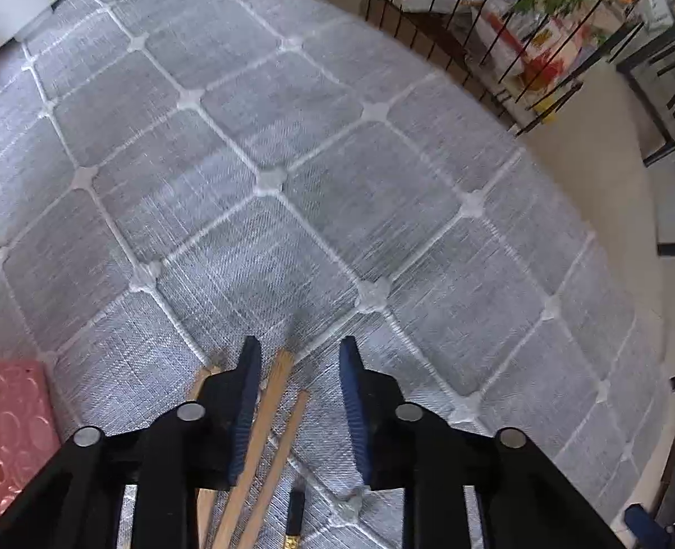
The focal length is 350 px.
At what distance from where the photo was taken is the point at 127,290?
133 millimetres

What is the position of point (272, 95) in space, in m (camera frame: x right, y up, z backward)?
(-0.033, 0.094, -0.163)

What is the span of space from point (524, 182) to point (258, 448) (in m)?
0.193

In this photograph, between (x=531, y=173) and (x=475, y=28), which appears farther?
(x=475, y=28)

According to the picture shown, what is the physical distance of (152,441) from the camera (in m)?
0.064

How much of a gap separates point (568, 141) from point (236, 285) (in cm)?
84.2

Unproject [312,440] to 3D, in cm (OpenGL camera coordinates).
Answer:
(-0.9, -6.9, -13.3)

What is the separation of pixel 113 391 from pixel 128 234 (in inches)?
2.86

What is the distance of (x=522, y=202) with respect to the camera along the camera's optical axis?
171mm

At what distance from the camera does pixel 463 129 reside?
0.578 ft

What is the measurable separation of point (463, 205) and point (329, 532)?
168 millimetres

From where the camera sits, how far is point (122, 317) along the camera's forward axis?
13.0 centimetres

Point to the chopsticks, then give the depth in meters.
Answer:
(265,422), 0.130 meters

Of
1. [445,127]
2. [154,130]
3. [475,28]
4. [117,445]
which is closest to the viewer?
[117,445]

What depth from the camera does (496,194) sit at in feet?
0.556

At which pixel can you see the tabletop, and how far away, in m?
(303, 176), 0.156 m

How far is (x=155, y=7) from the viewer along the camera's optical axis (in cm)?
16.4

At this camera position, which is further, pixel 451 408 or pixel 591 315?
pixel 591 315

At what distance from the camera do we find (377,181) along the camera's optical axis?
16.1 cm
